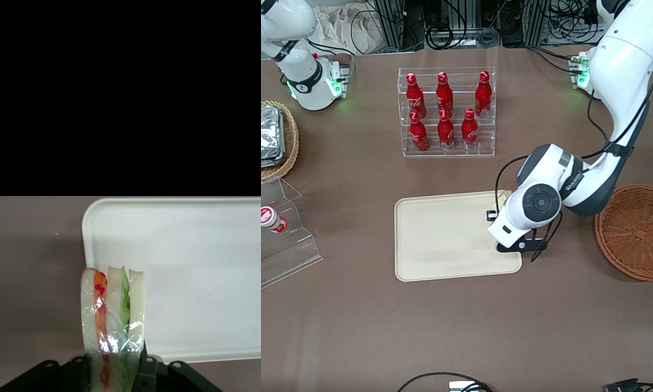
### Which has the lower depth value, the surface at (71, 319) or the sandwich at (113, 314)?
the sandwich at (113, 314)

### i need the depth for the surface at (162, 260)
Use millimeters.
Around 226 mm.

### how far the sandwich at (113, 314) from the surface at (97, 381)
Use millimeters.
Just about 54 mm.

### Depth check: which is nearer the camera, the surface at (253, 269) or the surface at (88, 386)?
The surface at (88, 386) is the nearer one.

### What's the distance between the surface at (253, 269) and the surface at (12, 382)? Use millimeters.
Just about 311 mm.

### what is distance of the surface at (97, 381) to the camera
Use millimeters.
125 mm or so.

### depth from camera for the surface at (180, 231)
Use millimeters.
Estimated at 212 mm.

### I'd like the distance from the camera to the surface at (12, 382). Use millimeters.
Maybe 93 mm.

